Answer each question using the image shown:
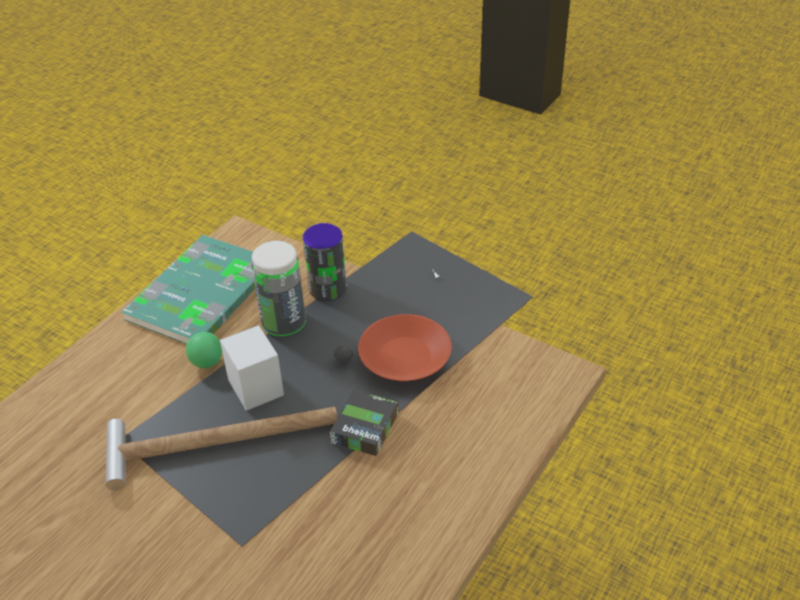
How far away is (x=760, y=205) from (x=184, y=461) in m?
2.067

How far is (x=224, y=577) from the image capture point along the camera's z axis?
123.4cm

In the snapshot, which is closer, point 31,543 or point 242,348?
point 31,543

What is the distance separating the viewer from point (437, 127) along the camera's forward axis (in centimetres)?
318.3

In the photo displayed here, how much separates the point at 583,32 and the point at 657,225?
119.9 cm

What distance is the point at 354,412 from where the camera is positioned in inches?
55.01

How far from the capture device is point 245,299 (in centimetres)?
162.8

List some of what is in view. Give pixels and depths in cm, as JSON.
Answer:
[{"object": "box", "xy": [252, 367], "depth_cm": 139.2}, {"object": "hammer", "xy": [200, 439], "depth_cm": 137.3}]

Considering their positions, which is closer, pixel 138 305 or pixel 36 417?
pixel 36 417

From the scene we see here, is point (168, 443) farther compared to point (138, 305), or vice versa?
point (138, 305)

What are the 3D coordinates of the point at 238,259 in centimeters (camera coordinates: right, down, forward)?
(-28.4, -7.1, 168.0)

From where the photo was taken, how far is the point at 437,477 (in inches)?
52.89

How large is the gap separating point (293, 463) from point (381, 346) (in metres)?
0.259

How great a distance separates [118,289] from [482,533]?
1.642m

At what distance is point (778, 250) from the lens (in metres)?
2.672

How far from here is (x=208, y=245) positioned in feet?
5.613

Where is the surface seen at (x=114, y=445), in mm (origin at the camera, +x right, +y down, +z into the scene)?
(-408, 208, 1363)

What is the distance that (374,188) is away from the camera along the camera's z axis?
293.6cm
